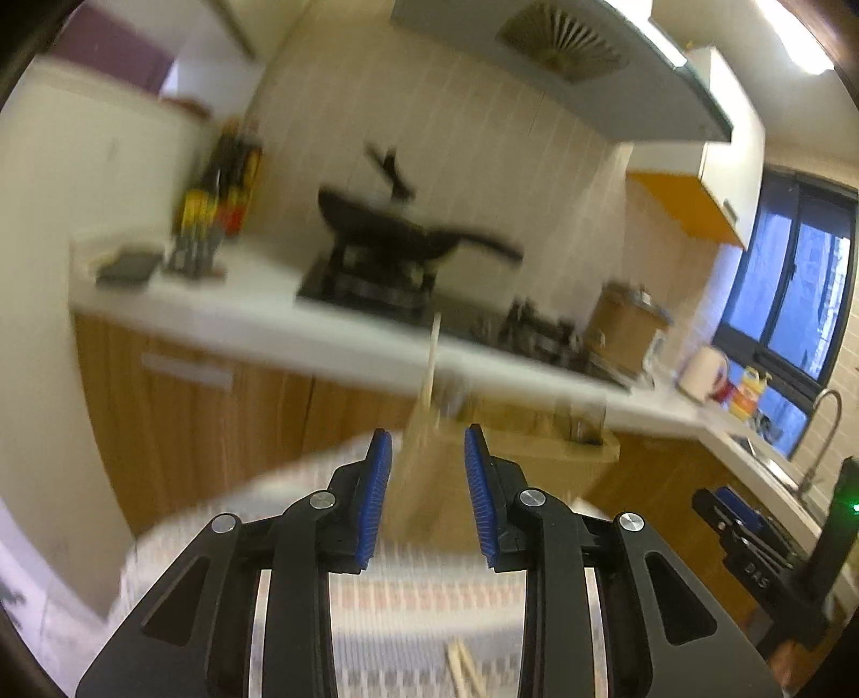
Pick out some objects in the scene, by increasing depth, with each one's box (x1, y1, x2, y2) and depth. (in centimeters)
- beige storage box: [380, 395, 620, 553], 24.1 cm
- black frying pan: [318, 186, 523, 263], 52.2 cm
- black gas stove: [297, 258, 631, 389], 74.3 cm
- brown rice cooker: [584, 282, 671, 376], 84.5 cm
- white electric kettle: [678, 345, 729, 403], 100.4 cm

